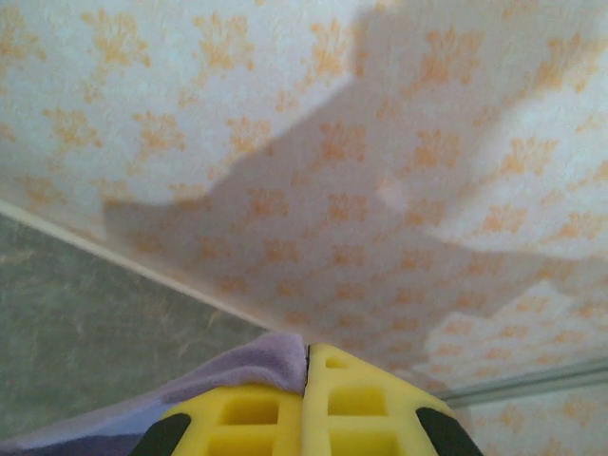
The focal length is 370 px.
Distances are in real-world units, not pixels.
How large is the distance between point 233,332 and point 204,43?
0.437 metres

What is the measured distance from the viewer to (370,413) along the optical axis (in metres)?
0.072

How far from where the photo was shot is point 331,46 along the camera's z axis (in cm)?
30.7

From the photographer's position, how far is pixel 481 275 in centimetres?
53.2

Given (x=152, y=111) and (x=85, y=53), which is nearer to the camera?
(x=85, y=53)

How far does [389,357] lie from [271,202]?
488 millimetres

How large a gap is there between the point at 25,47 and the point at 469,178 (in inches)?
17.49

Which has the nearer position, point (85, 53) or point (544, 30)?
point (544, 30)

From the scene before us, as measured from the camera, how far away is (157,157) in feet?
1.345

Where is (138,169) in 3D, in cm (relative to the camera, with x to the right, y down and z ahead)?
(-18.4, -6.8, 42.5)

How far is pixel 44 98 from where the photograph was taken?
364mm

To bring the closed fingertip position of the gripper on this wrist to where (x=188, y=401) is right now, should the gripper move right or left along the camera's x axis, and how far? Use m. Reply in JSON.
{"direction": "left", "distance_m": 0.021}

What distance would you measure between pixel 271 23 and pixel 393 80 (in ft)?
0.374

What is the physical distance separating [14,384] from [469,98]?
0.537m

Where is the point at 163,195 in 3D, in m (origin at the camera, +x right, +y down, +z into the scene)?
(-0.165, -0.041, 0.453)

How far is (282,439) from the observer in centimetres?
5.7

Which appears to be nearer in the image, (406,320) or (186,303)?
(186,303)

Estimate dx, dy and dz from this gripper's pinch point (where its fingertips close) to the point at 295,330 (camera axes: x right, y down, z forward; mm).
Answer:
(-8, 155, 607)

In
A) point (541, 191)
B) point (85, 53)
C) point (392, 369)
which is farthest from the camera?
point (392, 369)

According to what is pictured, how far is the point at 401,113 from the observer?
348mm

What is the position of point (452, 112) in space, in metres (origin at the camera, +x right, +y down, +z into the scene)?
(0.142, -0.108, 0.344)

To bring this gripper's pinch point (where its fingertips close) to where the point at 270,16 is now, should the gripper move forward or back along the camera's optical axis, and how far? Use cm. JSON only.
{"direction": "forward", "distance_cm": 20.0}

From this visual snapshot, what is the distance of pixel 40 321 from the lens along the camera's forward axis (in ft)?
1.415

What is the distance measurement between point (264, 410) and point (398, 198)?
0.385 m

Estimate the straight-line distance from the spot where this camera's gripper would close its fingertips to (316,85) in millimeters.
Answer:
291

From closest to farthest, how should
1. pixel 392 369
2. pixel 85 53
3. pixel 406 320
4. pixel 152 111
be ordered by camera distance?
pixel 85 53
pixel 152 111
pixel 406 320
pixel 392 369

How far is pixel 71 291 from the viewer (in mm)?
469
